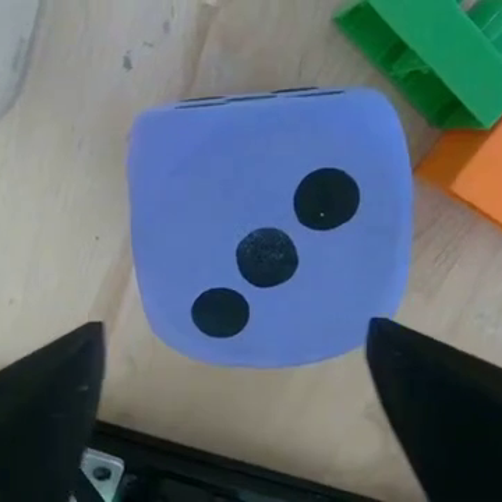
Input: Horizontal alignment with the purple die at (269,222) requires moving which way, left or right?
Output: right
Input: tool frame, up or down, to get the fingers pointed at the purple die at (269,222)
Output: up
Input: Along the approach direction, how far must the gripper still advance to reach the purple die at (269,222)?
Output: about 1.7 centimetres
